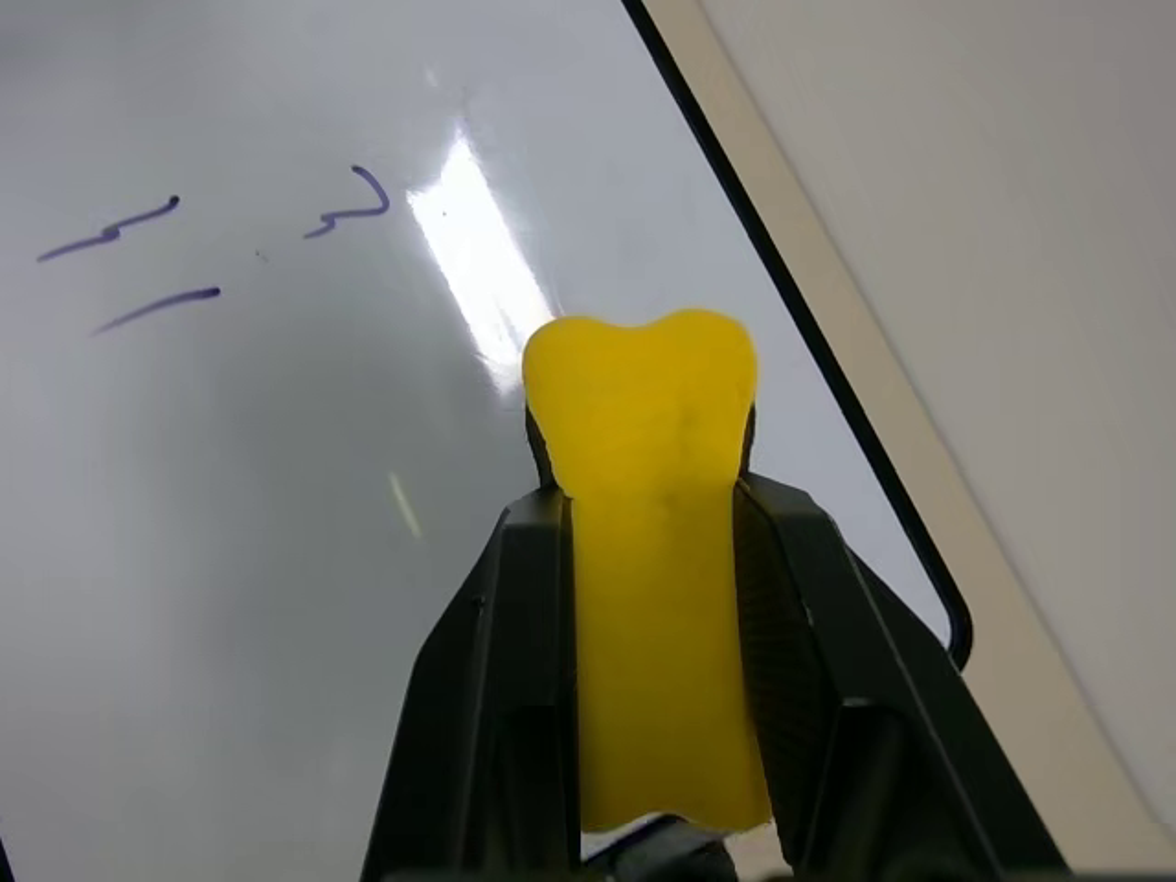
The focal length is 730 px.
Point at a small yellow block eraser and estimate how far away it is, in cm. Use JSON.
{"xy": [638, 408], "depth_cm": 9.7}
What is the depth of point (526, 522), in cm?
7.8
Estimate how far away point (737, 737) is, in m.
0.082
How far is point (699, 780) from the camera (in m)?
0.081
